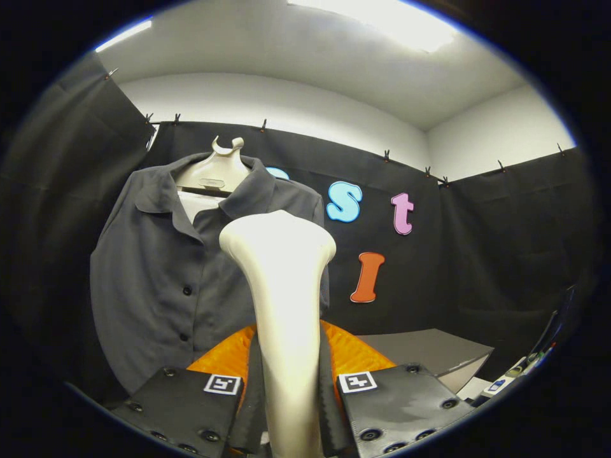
The camera's distance to the garment steamer at 281,280 comes out to 116 millimeters.
The camera's distance to pixel 407,151 is greater than its distance to pixel 188,186 by 1797 millimeters.
Of pixel 449,294 and pixel 205,159, the shallower in depth is pixel 205,159.
Measured point to point, the garment steamer at 281,280 and pixel 188,186 are 321 millimeters apart.
The distance between the lens and pixel 354,309 is 1008 millimeters.
Measured in 3D, the distance from pixel 407,151 to pixel 449,294 is 1910 millimeters.
Along the camera's viewing axis, pixel 385,287 is 1061 millimeters out.
The depth of pixel 216,126 is 1126 millimeters.
